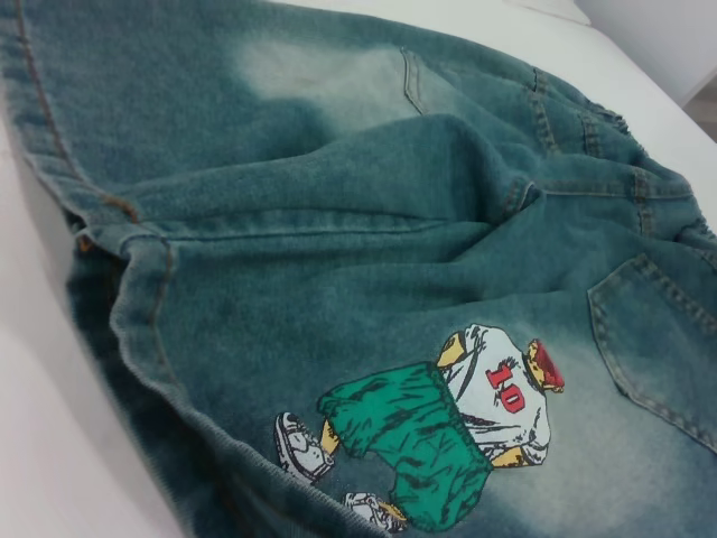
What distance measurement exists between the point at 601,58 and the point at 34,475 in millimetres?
778

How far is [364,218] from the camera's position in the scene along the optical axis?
300mm

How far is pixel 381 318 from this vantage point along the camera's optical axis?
0.849 ft

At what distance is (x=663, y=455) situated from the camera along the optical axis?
1.039 ft

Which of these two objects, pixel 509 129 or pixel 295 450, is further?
pixel 509 129

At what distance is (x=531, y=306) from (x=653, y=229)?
0.19 m

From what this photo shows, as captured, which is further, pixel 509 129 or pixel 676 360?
pixel 509 129

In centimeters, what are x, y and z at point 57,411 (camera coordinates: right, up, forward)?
(-7.9, -3.7, 18.4)

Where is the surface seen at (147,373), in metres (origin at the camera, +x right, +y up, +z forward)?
(-0.060, -0.030, 0.200)

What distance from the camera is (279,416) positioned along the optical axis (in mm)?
216

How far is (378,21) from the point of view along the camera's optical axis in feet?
1.50

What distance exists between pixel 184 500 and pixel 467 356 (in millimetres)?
127

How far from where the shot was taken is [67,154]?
0.24m

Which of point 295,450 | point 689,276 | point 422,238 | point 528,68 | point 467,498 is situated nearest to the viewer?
point 295,450

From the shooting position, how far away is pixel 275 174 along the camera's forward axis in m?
0.25

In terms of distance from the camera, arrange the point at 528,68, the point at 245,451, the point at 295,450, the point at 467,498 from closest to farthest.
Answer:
1. the point at 245,451
2. the point at 295,450
3. the point at 467,498
4. the point at 528,68

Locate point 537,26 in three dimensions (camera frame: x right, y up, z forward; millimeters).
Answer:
(198, 263, 735)

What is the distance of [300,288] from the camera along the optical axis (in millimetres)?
252

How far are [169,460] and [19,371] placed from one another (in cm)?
4.7

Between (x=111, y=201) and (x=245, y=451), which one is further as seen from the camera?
(x=111, y=201)

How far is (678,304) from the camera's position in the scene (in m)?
0.43

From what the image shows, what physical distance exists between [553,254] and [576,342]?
6.5cm

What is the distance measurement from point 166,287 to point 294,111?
0.15 metres
